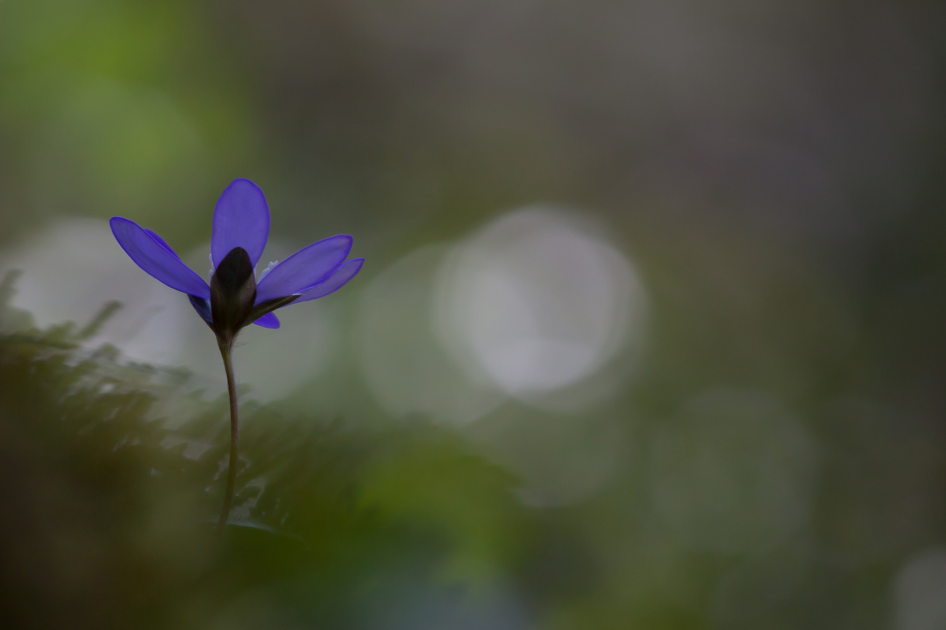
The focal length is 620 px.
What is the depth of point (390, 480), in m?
0.065
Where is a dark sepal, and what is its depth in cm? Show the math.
Location: (231, 294)
Edges: (226, 342), (238, 247)
Span in pixels = √((238 - 226)² + (342 - 247)²) = 96 px
Physical span ≈ 1.1 cm
Distance = focal length · physical span / span in pixels = 620 · 1.1 / 96 = 7.1 cm
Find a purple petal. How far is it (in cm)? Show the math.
Location: (304, 268)
Edges: (257, 297), (351, 240)
Span in pixels = √((351 - 257)² + (297 - 240)²) = 110 px
Physical span ≈ 1.2 cm
Distance = focal length · physical span / span in pixels = 620 · 1.2 / 110 = 6.8 cm
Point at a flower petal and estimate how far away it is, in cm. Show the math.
Location: (157, 258)
Edges: (110, 220), (208, 297)
Span in pixels = √((208 - 110)² + (297 - 220)²) = 125 px
Physical span ≈ 1.2 cm
Distance = focal length · physical span / span in pixels = 620 · 1.2 / 125 = 6.0 cm
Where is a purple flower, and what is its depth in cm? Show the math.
Location: (239, 264)
Edges: (118, 243), (353, 275)
Span in pixels = √((353 - 118)² + (275 - 243)²) = 237 px
Physical span ≈ 2.6 cm
Distance = focal length · physical span / span in pixels = 620 · 2.6 / 237 = 6.8 cm
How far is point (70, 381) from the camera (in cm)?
5.0
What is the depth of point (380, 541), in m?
0.057
